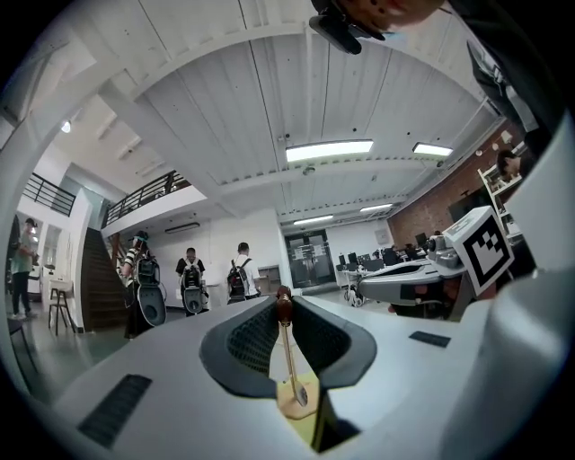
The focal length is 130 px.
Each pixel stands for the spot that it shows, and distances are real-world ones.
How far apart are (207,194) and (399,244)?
675.2 centimetres

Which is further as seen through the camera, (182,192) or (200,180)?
(182,192)

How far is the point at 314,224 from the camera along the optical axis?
482.4 centimetres

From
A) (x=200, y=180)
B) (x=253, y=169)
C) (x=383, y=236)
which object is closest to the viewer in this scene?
(x=200, y=180)

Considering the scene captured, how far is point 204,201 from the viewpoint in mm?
2419

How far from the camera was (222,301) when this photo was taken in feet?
9.926

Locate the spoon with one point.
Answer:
[287, 350]

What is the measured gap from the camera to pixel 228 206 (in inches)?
113.03

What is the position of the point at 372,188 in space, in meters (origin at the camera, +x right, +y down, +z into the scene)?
(2.565, -1.226, 3.402)

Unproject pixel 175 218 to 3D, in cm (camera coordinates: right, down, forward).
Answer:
(-297.8, -32.3, 313.0)

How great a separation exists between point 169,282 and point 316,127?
512.3 centimetres

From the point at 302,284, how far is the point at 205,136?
5079 mm

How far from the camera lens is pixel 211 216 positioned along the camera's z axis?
3552mm

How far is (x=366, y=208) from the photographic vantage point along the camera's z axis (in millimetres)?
3855

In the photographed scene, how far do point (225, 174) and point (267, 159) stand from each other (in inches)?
31.90

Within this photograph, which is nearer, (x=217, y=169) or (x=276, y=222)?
(x=217, y=169)

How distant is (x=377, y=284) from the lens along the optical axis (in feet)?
0.472

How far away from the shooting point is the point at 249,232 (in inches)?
137.13
